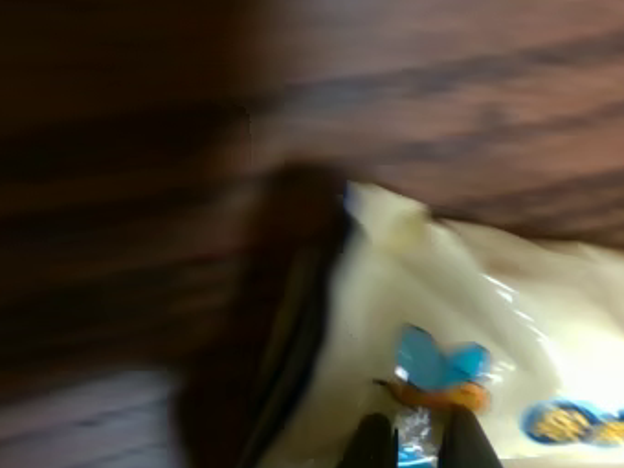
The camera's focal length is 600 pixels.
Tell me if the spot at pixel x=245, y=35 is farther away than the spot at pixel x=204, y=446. nope
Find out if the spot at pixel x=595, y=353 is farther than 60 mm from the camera yep
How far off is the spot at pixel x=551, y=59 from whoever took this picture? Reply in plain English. The camera is separated from the spot at pixel x=551, y=59 by 83 mm.
